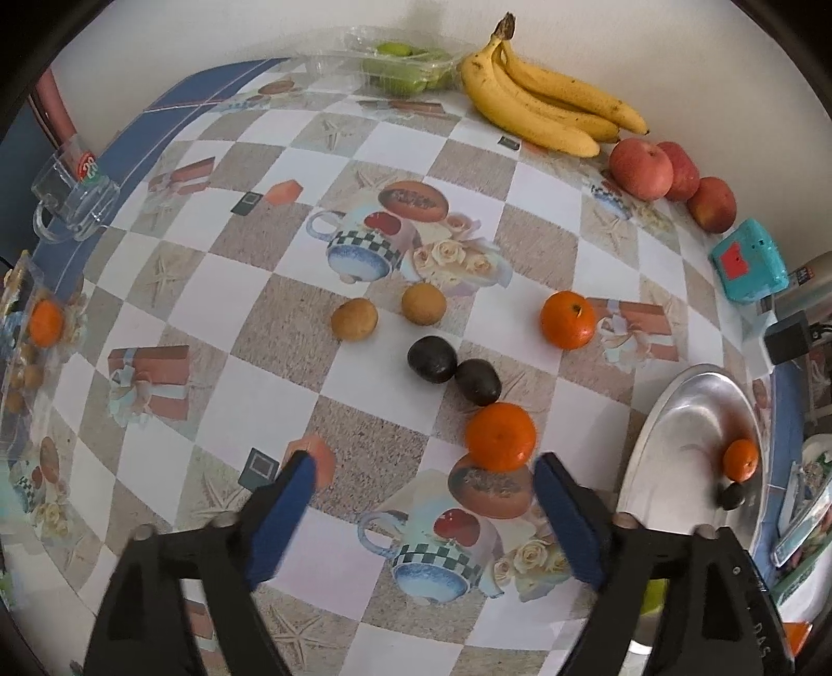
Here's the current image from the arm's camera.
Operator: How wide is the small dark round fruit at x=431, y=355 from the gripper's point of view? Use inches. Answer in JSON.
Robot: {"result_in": 1.0}
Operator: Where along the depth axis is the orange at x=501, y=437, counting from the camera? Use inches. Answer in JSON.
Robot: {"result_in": 5.9}
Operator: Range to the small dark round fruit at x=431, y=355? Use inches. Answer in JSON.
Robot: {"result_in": 6.5}
